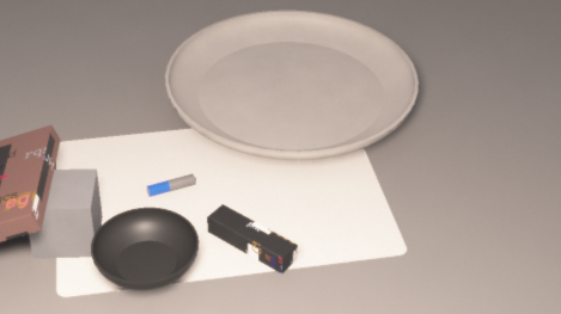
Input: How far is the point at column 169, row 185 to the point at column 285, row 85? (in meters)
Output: 0.20
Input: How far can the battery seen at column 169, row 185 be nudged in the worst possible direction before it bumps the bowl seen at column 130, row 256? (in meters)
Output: 0.04
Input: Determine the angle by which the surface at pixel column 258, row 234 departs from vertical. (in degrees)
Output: 90
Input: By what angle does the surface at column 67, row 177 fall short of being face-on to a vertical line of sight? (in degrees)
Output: 0
